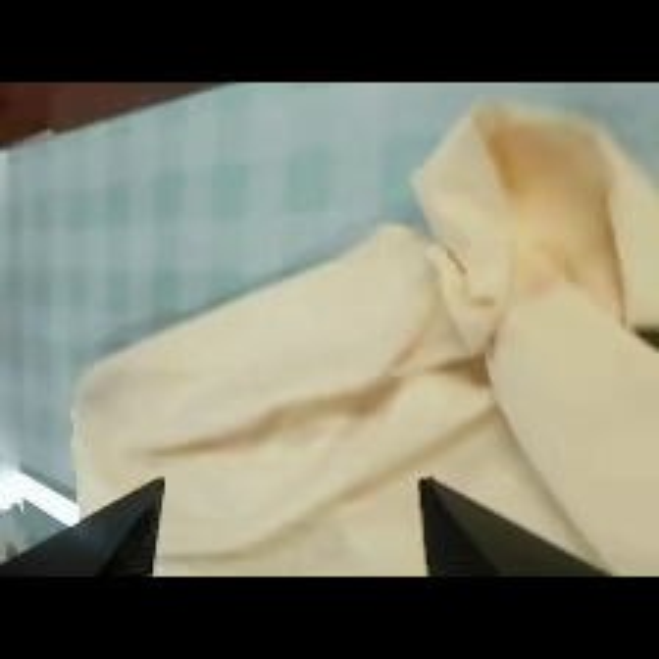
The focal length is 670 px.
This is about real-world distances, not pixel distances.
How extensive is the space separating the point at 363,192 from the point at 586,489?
0.21 m

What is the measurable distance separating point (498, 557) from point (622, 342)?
193 mm

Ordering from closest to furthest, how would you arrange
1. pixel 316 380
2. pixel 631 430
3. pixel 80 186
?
pixel 631 430 → pixel 316 380 → pixel 80 186

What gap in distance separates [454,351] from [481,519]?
0.21 metres

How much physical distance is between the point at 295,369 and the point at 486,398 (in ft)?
0.44

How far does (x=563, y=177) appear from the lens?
1.043 feet

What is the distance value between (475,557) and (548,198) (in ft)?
0.74

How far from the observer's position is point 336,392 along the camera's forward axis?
41.6cm

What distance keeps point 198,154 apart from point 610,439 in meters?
0.37

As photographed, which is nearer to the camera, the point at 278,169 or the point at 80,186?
the point at 278,169

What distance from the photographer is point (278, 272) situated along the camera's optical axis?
0.47 m

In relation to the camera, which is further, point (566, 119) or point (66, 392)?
point (66, 392)

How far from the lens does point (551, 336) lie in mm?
319

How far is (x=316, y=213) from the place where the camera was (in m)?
0.44

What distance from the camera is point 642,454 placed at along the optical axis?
0.29m

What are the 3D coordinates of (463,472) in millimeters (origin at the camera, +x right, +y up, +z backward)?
(97, -58, -370)

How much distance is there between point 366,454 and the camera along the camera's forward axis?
0.40m

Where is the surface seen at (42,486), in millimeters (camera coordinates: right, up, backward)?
(-284, -141, -786)

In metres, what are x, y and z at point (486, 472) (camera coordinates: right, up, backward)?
(0.107, -0.057, -0.361)

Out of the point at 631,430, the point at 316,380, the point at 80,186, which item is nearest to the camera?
the point at 631,430

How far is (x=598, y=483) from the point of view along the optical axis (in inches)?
11.88

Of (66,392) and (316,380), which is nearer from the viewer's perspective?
(316,380)

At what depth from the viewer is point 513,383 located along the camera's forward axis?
334 millimetres
